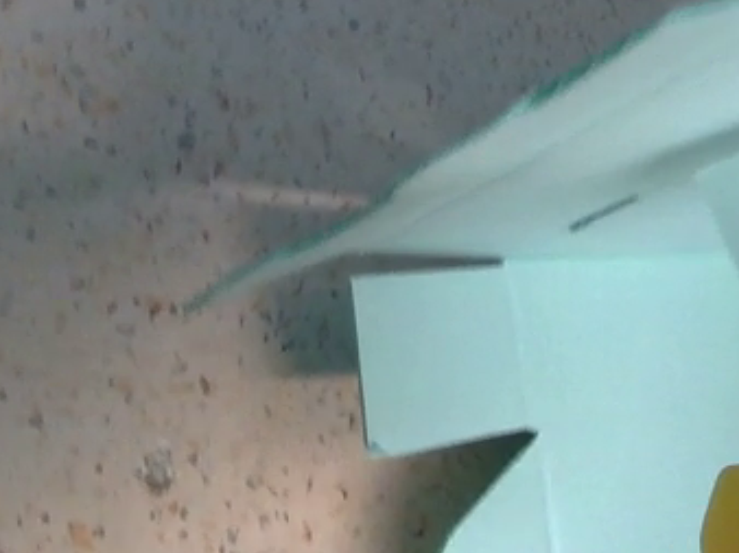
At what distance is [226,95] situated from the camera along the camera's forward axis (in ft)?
0.645

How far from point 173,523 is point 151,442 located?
0.63 inches

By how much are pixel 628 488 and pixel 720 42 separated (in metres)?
0.142

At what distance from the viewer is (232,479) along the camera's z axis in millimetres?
178

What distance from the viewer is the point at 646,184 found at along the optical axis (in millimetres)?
160

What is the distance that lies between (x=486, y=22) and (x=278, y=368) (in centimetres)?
12.7

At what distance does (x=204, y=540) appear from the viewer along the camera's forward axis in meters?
0.172

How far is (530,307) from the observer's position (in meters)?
0.208

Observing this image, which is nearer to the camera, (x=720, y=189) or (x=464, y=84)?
(x=720, y=189)

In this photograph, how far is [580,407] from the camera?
8.37 inches

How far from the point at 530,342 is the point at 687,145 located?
0.253 feet

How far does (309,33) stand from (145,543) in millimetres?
127

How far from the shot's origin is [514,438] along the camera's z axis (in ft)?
0.724

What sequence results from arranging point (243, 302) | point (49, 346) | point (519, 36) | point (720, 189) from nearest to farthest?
point (720, 189) < point (49, 346) < point (243, 302) < point (519, 36)

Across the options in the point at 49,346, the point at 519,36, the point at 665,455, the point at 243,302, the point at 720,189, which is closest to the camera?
the point at 720,189

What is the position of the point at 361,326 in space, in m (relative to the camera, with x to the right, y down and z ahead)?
(-0.002, 0.010, 0.177)

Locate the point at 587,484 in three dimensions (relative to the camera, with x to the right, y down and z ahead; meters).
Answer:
(0.050, 0.048, 0.209)

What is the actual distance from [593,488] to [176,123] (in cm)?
12.9

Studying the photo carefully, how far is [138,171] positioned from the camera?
7.09 inches

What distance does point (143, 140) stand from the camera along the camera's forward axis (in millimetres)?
182

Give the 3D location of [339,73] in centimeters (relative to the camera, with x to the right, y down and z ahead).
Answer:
(-0.8, -5.3, 21.7)

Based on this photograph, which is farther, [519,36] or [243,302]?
[519,36]

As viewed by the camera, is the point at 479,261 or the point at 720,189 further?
the point at 479,261
